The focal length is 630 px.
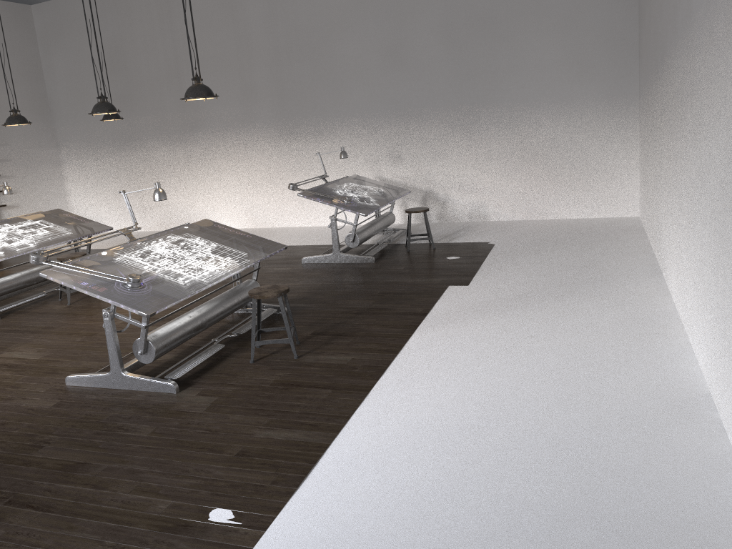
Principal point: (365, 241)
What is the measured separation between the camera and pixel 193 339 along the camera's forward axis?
548 cm

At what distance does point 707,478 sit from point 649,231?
16.9 ft

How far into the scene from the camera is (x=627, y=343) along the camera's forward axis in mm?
4550

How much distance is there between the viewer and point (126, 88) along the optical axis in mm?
11484

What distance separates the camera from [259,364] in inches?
188

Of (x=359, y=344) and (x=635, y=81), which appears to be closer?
(x=359, y=344)

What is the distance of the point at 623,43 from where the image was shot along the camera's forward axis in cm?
870

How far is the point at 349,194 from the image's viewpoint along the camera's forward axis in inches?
327

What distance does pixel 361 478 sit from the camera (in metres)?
3.16

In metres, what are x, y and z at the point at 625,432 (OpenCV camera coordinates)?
(1.38, 1.01, 3.36)

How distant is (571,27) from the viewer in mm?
8871

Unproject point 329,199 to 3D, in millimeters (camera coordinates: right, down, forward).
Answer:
(-444, -512, 7783)

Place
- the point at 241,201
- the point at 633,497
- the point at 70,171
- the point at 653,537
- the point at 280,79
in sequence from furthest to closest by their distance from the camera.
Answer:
the point at 70,171, the point at 241,201, the point at 280,79, the point at 633,497, the point at 653,537

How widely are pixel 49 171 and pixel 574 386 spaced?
11.2 meters

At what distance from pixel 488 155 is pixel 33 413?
719 cm

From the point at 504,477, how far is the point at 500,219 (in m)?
7.02

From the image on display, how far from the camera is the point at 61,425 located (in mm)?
4052

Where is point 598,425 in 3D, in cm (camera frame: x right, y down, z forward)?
(127, 101, 345)

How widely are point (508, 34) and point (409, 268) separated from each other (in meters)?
4.10

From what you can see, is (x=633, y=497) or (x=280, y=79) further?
(x=280, y=79)

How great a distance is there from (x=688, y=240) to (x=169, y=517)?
12.3ft

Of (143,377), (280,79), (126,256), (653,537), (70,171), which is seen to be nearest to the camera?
(653,537)
